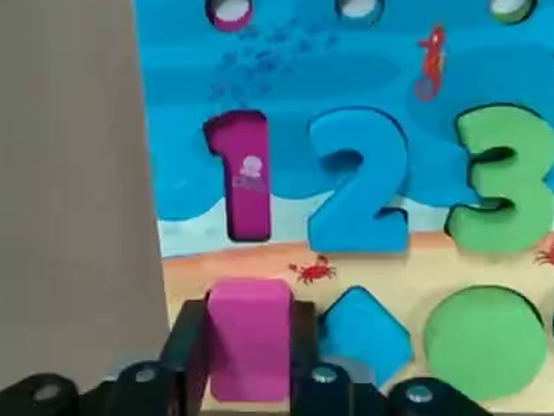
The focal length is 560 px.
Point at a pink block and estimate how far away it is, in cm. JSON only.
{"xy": [247, 308], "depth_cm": 14.0}
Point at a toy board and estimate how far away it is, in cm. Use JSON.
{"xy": [439, 65], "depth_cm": 12.9}
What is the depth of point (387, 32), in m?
0.127
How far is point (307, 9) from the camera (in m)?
0.127
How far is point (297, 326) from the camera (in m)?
0.131
